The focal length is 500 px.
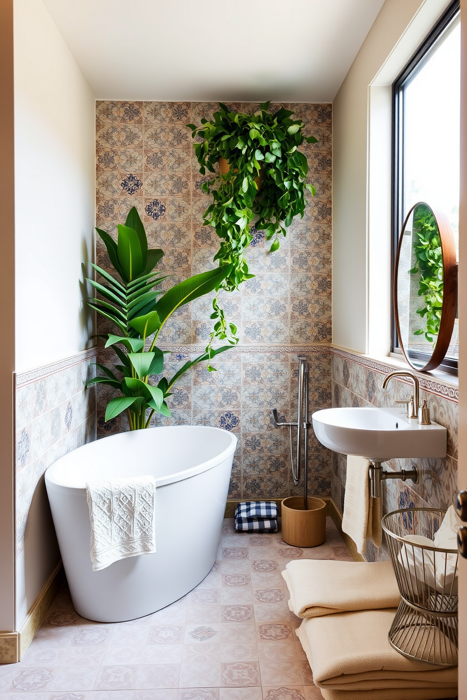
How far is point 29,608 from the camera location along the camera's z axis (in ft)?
6.57

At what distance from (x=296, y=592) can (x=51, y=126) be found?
88.8 inches

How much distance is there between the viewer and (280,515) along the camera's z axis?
128 inches

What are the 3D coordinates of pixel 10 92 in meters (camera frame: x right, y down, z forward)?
(-0.82, -0.94, 1.83)

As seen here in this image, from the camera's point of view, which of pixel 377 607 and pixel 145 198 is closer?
pixel 377 607

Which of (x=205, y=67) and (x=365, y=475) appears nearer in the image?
(x=365, y=475)

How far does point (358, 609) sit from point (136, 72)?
2864 millimetres

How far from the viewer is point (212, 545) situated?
98.0 inches

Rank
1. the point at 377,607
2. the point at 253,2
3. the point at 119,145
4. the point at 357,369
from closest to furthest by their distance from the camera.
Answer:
the point at 377,607 → the point at 253,2 → the point at 357,369 → the point at 119,145

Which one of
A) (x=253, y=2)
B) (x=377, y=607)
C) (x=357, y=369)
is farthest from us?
(x=357, y=369)

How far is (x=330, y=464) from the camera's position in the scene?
3299 mm

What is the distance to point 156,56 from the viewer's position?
104 inches

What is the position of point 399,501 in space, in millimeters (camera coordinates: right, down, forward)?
(674, 615, 2035)

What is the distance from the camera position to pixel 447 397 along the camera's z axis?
1.61 meters

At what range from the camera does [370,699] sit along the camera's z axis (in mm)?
1532

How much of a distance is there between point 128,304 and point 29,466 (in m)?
1.12

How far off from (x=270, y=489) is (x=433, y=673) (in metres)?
1.80

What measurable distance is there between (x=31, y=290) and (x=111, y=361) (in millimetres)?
1205

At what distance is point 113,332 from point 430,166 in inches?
80.8

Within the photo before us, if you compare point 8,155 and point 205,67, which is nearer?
point 8,155

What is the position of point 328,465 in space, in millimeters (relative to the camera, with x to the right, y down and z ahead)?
(624, 764, 3307)

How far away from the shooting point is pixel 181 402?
10.6 feet

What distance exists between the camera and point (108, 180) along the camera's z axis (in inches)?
125
